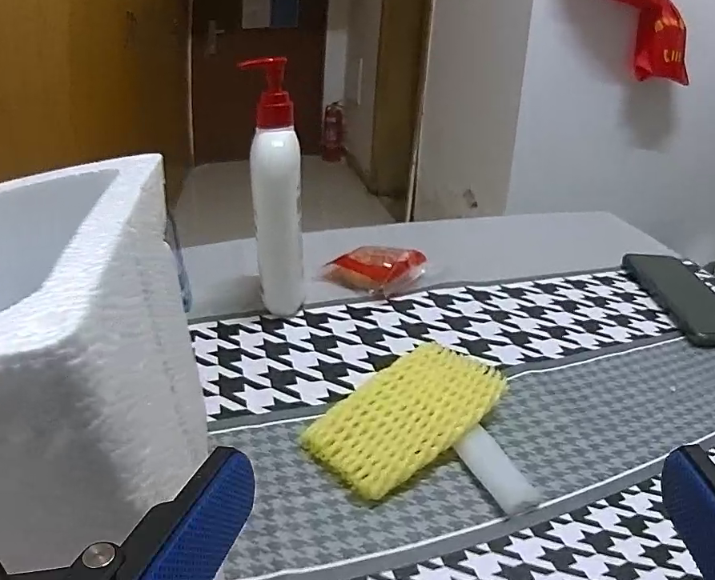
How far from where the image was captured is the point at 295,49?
3438mm

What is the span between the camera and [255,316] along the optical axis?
400mm

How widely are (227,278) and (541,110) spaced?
1.183m

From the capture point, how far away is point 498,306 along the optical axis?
1.338 feet

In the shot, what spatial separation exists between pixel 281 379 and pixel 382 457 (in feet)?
0.355

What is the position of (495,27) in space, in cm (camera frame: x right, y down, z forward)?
(39.9, -84.1, 136.3)

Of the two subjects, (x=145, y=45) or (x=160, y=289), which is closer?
(x=160, y=289)

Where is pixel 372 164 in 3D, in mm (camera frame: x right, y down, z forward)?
(77, -762, 2940)

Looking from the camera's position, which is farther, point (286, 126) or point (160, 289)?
point (286, 126)

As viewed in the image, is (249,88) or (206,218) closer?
(206,218)

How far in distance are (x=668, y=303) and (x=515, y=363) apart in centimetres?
18.5

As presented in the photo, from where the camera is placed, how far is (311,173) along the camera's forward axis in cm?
341.8

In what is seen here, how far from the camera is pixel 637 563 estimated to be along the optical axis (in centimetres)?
18.7

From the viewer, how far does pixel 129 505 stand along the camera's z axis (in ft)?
0.366

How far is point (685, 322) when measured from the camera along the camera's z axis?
1.178ft

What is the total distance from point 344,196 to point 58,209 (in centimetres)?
280.5

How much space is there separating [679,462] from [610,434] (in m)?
0.209

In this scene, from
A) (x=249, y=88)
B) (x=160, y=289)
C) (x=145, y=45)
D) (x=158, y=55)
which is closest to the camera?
(x=160, y=289)

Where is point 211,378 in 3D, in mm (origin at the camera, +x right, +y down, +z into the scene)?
(-103, 60, 331)

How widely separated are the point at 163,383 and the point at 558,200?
1.501 metres

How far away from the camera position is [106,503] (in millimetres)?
108

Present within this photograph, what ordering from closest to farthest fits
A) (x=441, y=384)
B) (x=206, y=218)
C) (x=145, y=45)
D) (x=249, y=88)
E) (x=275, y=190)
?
(x=441, y=384)
(x=275, y=190)
(x=145, y=45)
(x=206, y=218)
(x=249, y=88)

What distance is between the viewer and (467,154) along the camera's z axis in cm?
166.6
